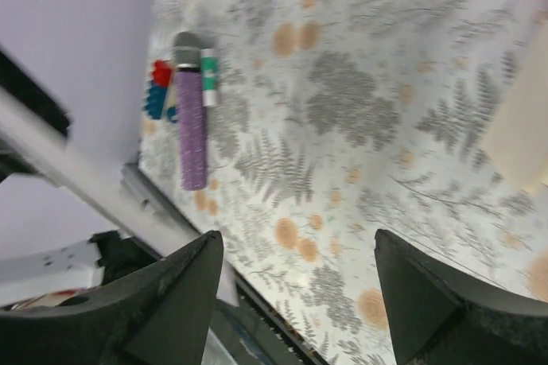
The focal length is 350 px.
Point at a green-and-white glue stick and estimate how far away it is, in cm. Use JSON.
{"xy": [208, 57], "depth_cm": 50.6}
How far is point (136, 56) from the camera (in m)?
0.747
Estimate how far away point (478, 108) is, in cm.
27.3
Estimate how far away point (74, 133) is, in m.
0.732
